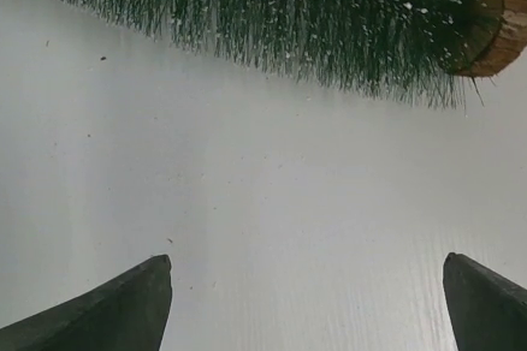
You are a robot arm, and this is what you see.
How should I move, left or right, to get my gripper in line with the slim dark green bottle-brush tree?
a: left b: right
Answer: b
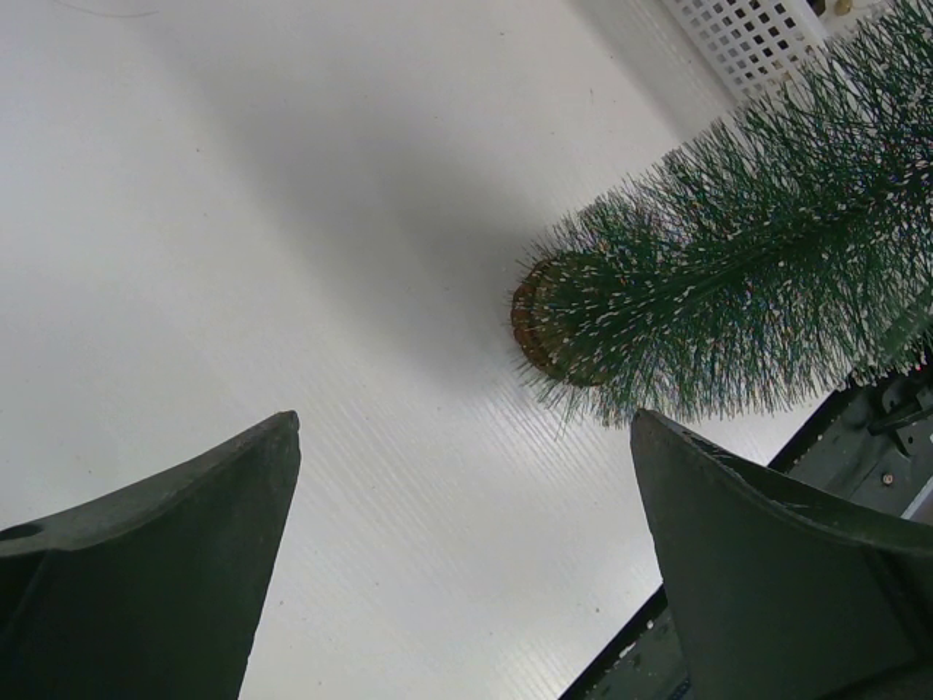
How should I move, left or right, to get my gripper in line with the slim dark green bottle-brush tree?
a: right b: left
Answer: a
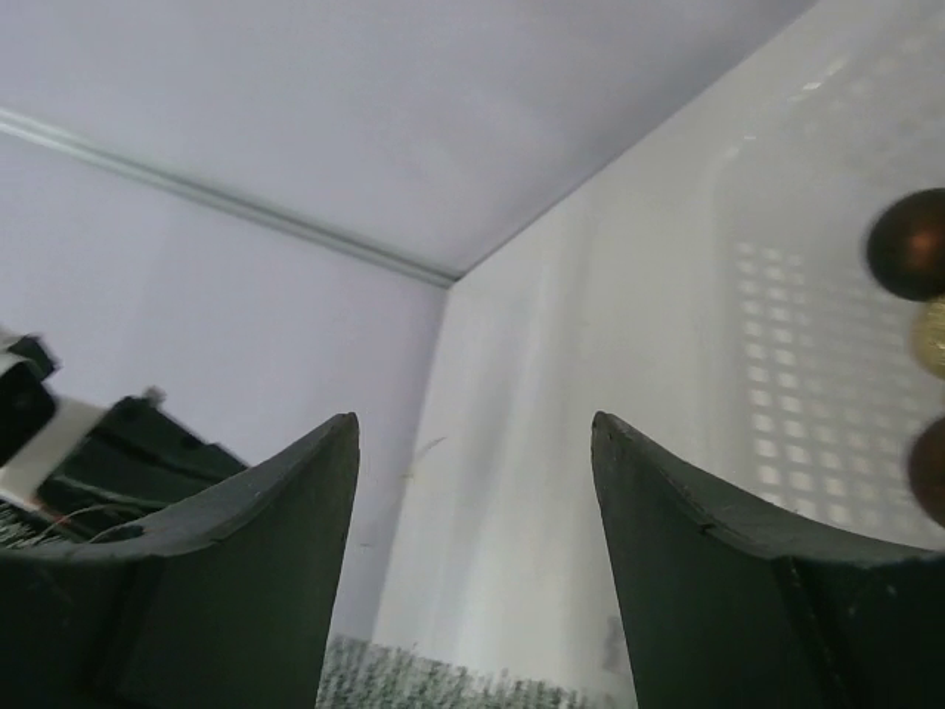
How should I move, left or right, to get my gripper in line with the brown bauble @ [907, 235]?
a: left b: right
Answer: b
